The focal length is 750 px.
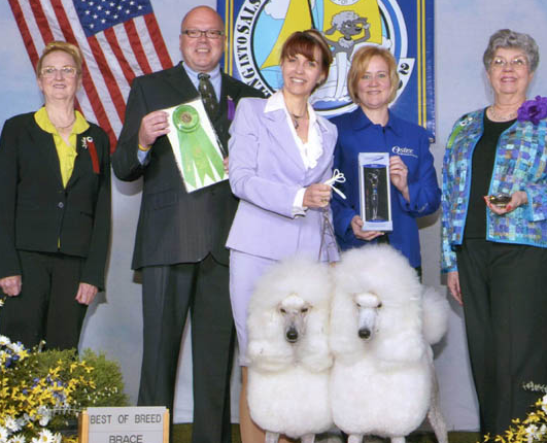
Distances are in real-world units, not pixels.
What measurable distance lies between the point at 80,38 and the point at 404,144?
2.03 m

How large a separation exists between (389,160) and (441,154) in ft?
4.92

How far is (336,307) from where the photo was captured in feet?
7.61

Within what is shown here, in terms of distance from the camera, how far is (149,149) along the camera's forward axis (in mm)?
3129

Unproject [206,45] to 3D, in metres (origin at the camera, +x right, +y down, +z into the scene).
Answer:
(-0.28, -0.74, 3.19)

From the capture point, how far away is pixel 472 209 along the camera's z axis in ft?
9.83

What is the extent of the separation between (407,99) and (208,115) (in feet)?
4.73

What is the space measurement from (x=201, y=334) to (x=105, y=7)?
1943mm

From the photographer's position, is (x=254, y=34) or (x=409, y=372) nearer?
(x=409, y=372)

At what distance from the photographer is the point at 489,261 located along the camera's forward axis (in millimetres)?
2951

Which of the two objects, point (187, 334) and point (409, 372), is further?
point (187, 334)

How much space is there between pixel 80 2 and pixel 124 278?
1.52 m

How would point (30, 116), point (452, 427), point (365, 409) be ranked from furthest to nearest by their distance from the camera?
point (452, 427), point (30, 116), point (365, 409)

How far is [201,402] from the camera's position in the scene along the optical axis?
10.7 ft

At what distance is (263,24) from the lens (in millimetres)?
4163

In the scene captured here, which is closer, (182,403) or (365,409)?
(365,409)

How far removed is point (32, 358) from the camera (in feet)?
9.28

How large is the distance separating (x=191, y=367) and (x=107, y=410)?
1.71 m

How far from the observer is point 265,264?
266 centimetres

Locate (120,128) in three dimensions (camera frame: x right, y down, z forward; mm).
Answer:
(-846, -513, 4156)

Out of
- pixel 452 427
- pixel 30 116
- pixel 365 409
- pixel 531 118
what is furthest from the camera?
pixel 452 427

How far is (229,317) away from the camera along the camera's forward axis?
3249 millimetres

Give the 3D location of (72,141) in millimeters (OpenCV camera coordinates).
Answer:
(-921, -365, 3458)
